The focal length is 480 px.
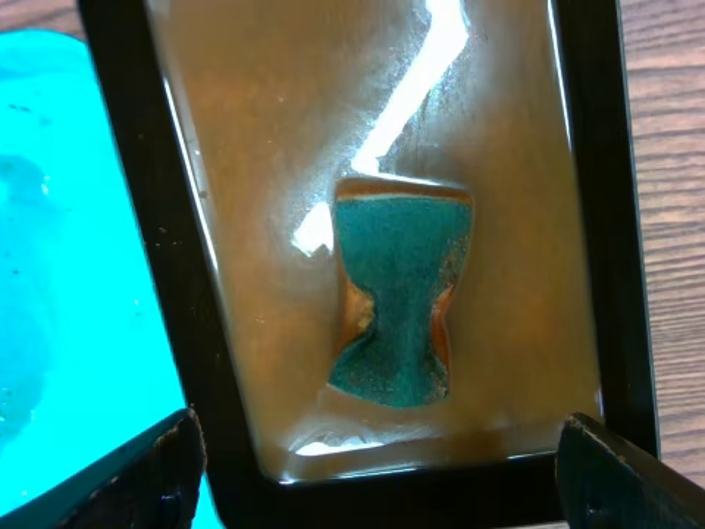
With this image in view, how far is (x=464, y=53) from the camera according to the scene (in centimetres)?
19.8

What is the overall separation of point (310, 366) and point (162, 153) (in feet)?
0.385

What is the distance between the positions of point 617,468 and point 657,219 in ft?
0.562

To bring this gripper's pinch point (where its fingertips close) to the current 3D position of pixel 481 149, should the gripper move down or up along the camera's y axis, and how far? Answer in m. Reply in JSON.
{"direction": "up", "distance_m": 0.085}

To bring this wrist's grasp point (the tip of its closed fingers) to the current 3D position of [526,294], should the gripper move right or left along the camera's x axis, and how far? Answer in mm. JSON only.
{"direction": "right", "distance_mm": 75}

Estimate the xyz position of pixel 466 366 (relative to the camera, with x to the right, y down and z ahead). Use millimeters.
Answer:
(55, 49, 225)

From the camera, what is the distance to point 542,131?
20.0 centimetres

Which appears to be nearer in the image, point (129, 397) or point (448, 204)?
point (448, 204)

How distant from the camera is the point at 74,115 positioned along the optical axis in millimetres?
224

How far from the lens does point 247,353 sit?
9.25 inches

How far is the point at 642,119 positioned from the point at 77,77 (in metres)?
0.251

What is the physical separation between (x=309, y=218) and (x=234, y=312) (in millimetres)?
59

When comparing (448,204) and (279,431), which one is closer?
(448,204)

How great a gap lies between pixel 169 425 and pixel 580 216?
0.608ft

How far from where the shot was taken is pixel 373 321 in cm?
20.5

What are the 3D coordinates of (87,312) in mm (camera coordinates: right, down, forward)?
(-131, 24, 242)

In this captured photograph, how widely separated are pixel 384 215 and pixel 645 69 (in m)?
0.128

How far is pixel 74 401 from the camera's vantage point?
0.829 feet

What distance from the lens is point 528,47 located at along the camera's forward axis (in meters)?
0.194

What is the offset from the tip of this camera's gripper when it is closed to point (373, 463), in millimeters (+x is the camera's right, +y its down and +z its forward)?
(6, 66, 145)

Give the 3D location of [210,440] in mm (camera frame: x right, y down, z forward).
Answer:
(-65, 81, 224)

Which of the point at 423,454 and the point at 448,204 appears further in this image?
the point at 423,454

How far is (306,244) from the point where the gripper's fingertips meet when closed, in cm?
13.7

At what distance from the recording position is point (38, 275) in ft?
0.793

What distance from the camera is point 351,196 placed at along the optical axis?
0.191 m
